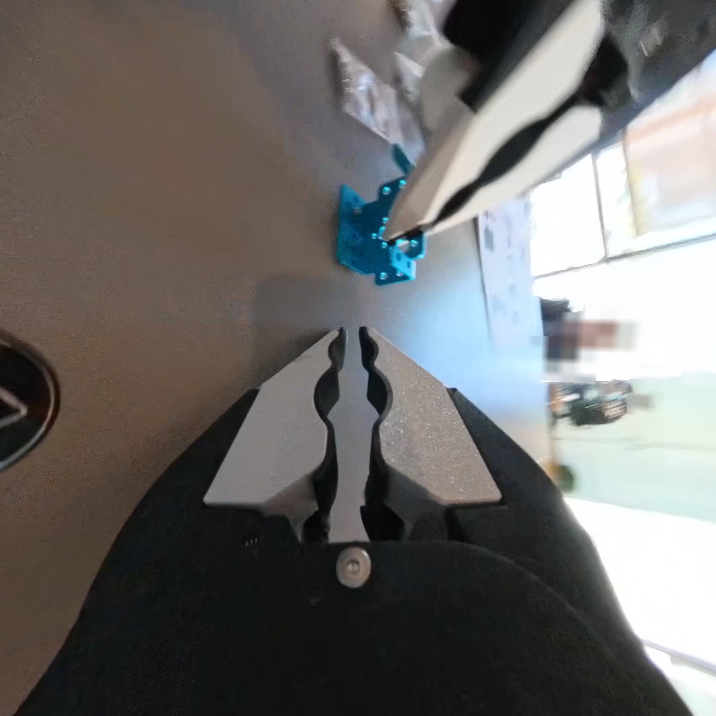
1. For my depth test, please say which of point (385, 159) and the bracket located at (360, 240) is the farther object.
Point (385, 159) lies farther out.
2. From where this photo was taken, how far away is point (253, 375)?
I'd say 12cm.
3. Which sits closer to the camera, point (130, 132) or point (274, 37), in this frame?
Point (130, 132) is closer.
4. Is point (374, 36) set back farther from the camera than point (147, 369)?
yes
